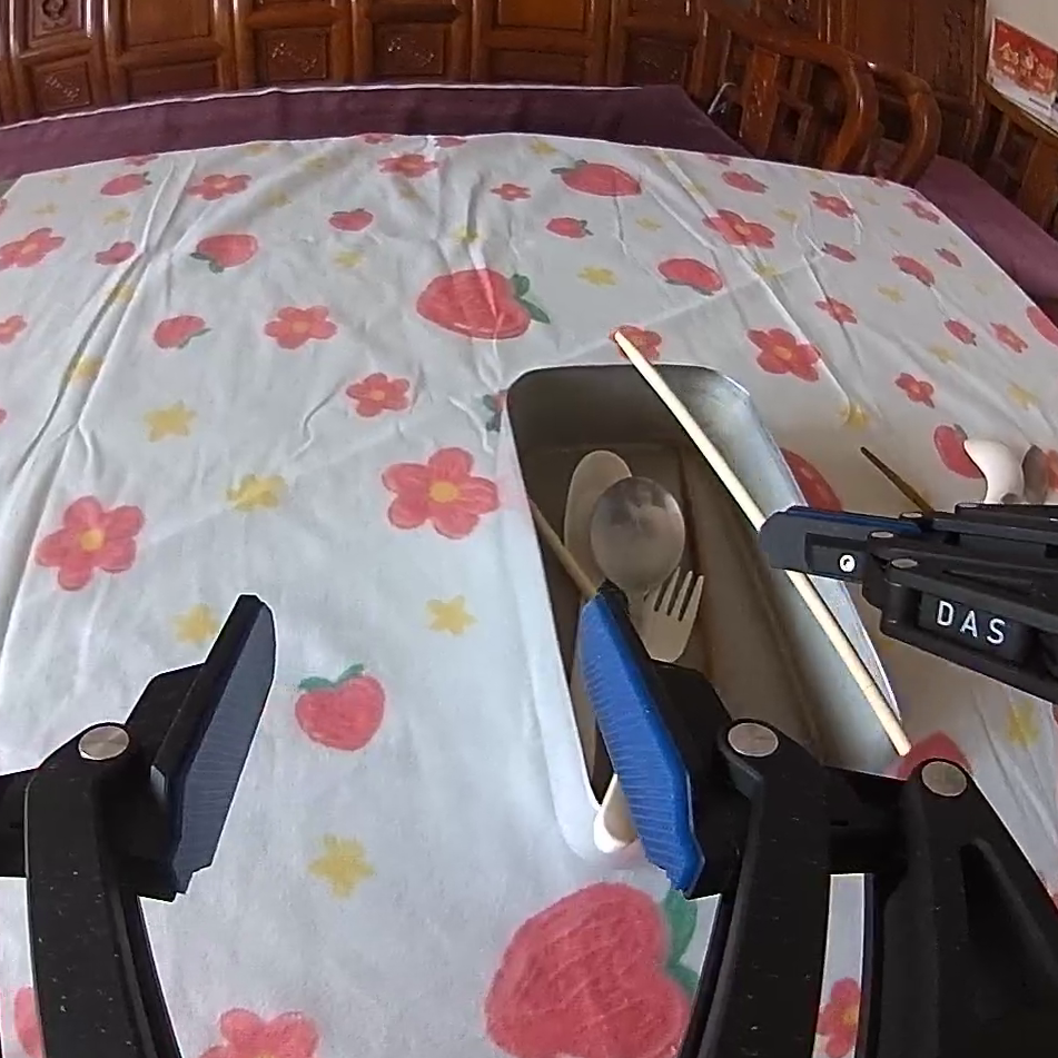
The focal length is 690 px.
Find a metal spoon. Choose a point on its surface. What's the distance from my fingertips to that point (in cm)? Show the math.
Where the fingertips would meet: pixel (428, 615), depth ≈ 13.1 cm
Metal spoon: pixel (638, 525), depth ≈ 28.4 cm
Ahead = object depth - fingertip depth = 28.4 - 13.1 = 15.3 cm
Right of the fingertips ≈ 9.0 cm
Down from the fingertips ≈ 0.3 cm
Distance = sqrt(ahead^2 + right^2 + down^2) = sqrt(15.3^2 + 9.0^2 + 0.3^2) = 17.8 cm
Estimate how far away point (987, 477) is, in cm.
31.6
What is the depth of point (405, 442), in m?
0.347
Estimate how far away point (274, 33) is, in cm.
109.0
